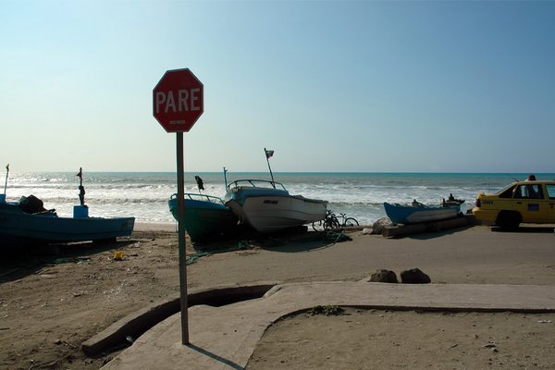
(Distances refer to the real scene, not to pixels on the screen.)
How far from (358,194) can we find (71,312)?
4229 centimetres

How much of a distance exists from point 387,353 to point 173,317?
8.81 ft

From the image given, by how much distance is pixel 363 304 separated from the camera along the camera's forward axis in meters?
5.97

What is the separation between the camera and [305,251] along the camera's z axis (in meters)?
12.5

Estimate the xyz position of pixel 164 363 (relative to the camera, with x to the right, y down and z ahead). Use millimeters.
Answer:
(-1055, 1667, 4312)

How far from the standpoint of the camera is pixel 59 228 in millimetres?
12984

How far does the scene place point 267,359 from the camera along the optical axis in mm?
4383

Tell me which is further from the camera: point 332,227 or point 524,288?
point 332,227

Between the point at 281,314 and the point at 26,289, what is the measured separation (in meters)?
5.34

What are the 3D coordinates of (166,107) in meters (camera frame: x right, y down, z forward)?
(-1.10, -0.77, 4.62)

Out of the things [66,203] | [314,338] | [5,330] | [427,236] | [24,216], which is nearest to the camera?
[314,338]

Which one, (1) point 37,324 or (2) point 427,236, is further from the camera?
(2) point 427,236

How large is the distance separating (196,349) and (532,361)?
3145 millimetres

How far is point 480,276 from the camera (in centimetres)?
853

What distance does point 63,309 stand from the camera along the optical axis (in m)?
7.02

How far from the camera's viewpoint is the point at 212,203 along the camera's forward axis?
1548 cm

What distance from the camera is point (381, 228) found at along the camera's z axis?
50.4 ft

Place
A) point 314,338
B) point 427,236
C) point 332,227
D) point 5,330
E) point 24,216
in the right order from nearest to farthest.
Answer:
point 314,338, point 5,330, point 24,216, point 427,236, point 332,227

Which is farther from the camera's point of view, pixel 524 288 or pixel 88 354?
pixel 524 288

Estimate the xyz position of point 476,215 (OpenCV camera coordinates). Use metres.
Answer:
(6.75, 1.05, 15.68)

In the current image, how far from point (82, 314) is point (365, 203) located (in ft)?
104

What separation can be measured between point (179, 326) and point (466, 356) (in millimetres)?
3096

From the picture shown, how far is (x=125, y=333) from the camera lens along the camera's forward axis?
5664mm
